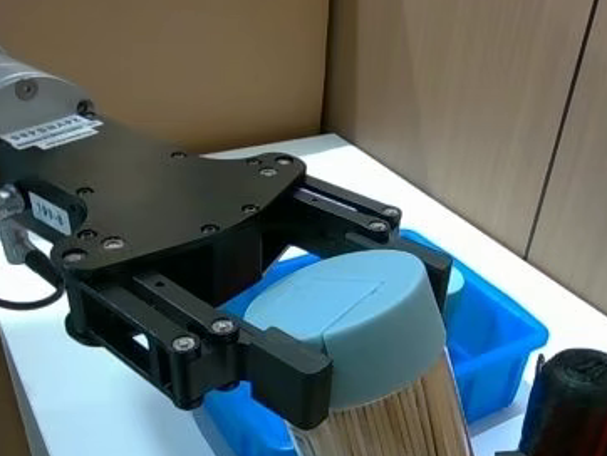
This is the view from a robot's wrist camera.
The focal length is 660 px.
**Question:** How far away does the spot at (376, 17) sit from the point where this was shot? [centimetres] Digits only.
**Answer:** 81.8

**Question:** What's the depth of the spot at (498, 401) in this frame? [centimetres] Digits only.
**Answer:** 49.0

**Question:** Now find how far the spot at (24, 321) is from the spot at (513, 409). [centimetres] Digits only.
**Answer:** 41.1

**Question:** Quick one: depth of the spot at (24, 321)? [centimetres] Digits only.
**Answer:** 56.7

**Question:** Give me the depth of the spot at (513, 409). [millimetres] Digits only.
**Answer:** 501

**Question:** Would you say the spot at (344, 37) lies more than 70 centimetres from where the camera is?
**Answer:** yes

